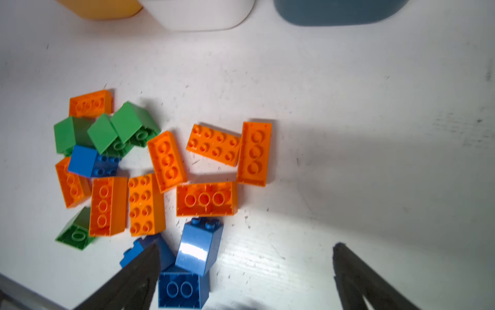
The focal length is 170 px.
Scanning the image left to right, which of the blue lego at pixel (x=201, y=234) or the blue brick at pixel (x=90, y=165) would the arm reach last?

the blue lego

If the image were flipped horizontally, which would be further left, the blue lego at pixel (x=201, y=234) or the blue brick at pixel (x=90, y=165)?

the blue lego

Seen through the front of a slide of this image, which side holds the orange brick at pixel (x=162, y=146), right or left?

left

